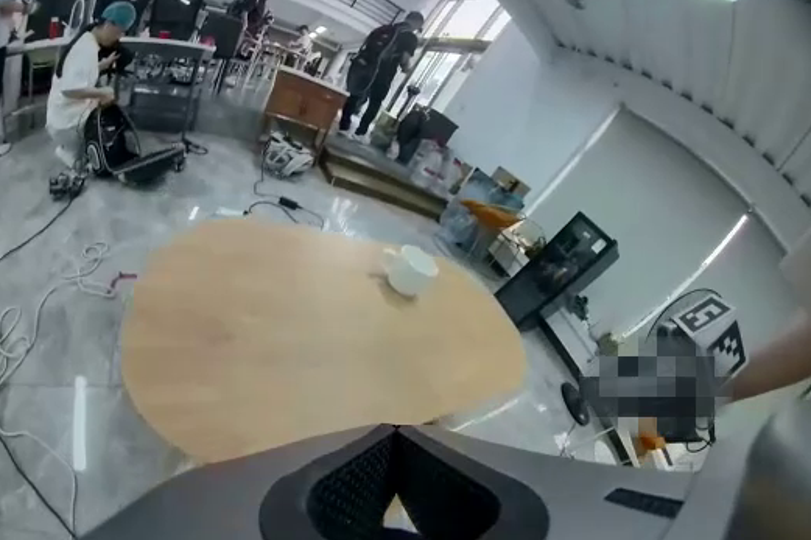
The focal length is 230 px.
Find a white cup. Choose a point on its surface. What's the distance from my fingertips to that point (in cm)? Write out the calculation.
Where the fingertips would meet: at (416, 411), depth ≈ 11.0 cm
White cup: at (408, 271), depth ≈ 52.2 cm
Forward = object depth - fingertip depth = 52.2 - 11.0 = 41.2 cm
Right of the fingertips ≈ 1.0 cm
Down from the fingertips ≈ -12.8 cm
Distance = sqrt(forward^2 + right^2 + down^2) = sqrt(41.2^2 + 1.0^2 + (-12.8)^2) = 43.2 cm
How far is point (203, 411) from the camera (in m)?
0.21
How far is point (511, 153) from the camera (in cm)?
278.4
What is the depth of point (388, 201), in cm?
250.0
